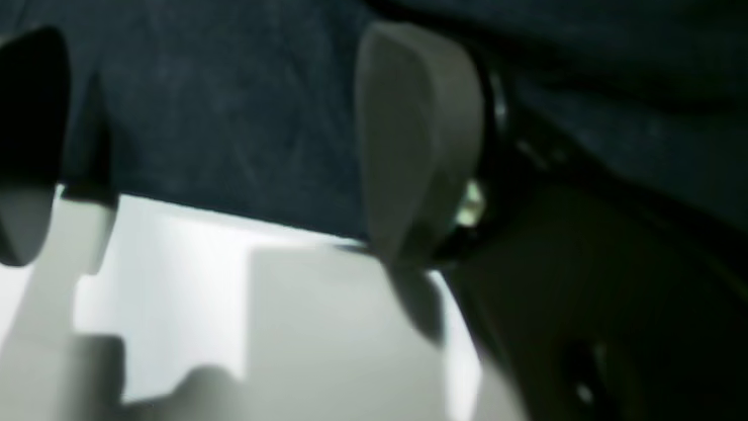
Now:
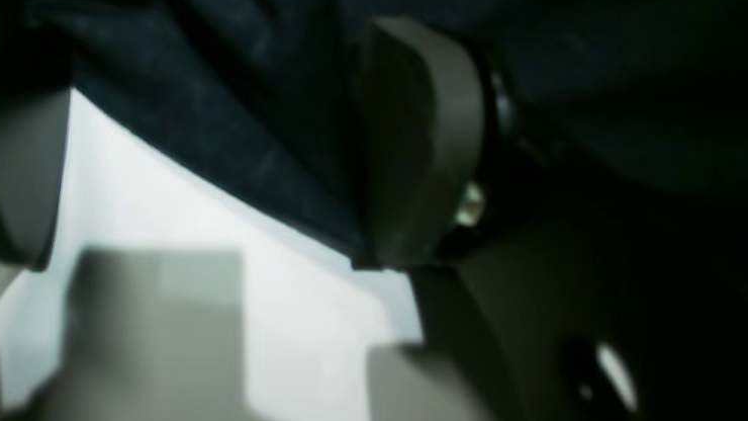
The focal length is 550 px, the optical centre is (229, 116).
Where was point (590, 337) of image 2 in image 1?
on the gripper
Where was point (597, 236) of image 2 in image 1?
on the gripper
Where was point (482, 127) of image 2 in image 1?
on the gripper
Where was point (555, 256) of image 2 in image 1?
on the gripper
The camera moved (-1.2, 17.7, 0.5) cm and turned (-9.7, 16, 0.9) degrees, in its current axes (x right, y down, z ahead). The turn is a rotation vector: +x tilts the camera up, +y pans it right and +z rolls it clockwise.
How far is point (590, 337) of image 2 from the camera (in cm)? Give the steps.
Match in image 1: it moves with the camera, so can't triangulate
Depth: about 6.2 cm
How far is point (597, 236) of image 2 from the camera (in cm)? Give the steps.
Match in image 1: it moves with the camera, so can't triangulate
Depth: about 6.0 cm
